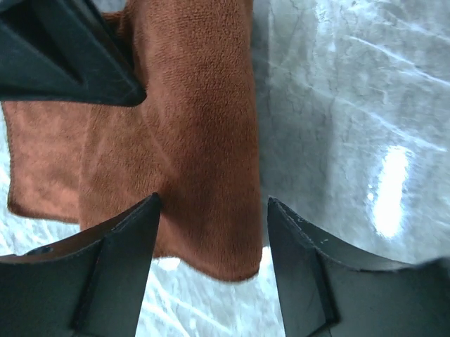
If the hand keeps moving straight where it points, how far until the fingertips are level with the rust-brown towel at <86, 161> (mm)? 34
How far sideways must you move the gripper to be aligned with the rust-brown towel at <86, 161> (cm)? 8.3 to the left
